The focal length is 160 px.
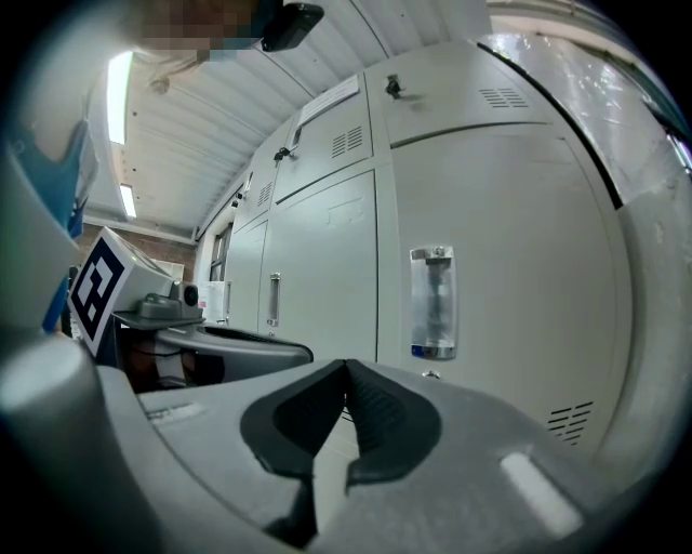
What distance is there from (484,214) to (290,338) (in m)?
0.34

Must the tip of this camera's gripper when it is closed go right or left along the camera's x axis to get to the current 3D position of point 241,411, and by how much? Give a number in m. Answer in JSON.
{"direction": "left", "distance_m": 0.030}

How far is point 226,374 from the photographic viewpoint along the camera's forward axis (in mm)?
74

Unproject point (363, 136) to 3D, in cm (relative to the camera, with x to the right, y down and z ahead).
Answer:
(3.1, -25.6, 24.4)

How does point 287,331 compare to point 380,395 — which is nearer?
point 380,395

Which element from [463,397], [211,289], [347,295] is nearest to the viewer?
[463,397]

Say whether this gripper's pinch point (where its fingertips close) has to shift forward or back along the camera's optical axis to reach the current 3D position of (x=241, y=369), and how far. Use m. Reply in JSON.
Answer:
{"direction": "back", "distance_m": 0.029}

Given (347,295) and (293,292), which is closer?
(347,295)

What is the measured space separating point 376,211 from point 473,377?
227 millimetres

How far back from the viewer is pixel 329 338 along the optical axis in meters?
0.23

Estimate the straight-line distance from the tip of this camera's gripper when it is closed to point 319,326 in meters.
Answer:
0.14

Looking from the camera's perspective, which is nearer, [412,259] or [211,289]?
[412,259]

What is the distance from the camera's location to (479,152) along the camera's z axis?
14.0 cm

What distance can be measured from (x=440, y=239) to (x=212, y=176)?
3.21 meters

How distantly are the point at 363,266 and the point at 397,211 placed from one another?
8.4cm

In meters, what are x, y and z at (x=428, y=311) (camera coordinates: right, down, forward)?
(0.087, 0.036, 0.161)

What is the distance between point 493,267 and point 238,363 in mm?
223

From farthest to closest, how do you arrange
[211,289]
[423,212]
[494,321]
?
[211,289]
[423,212]
[494,321]

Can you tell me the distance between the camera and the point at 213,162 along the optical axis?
1.63 meters

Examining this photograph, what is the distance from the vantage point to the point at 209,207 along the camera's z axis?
270.5 cm

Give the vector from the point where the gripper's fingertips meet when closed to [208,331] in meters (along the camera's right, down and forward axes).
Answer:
(-0.110, -0.007, 0.003)

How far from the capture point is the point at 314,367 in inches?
3.83

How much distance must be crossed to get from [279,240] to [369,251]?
0.22 meters

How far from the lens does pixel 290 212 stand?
1.069 ft

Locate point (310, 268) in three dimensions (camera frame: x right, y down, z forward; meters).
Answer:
(-0.060, -0.013, 0.266)

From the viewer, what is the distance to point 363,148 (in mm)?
240

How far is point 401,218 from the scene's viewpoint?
0.19 m
